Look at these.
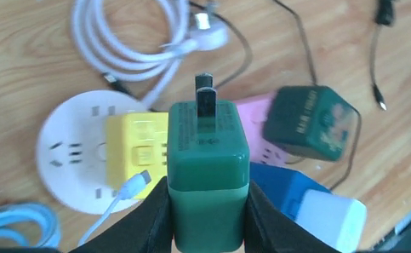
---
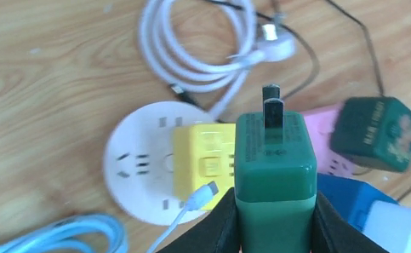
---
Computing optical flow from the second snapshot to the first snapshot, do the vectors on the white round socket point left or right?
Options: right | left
left
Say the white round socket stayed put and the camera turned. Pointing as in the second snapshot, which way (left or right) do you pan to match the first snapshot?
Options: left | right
right
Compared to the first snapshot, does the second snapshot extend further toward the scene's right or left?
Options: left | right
left
